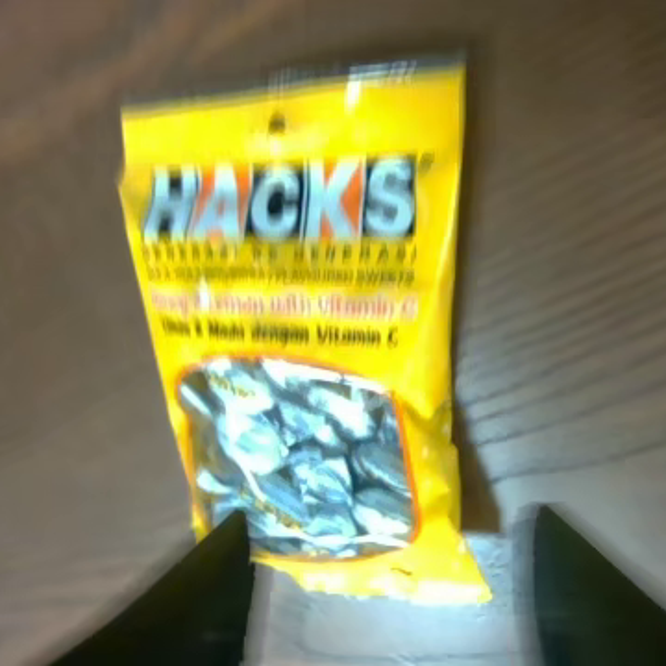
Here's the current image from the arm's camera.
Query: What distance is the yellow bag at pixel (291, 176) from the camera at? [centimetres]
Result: The depth is 17 centimetres.
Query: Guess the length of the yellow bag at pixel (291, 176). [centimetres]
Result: Looks like 17 centimetres.
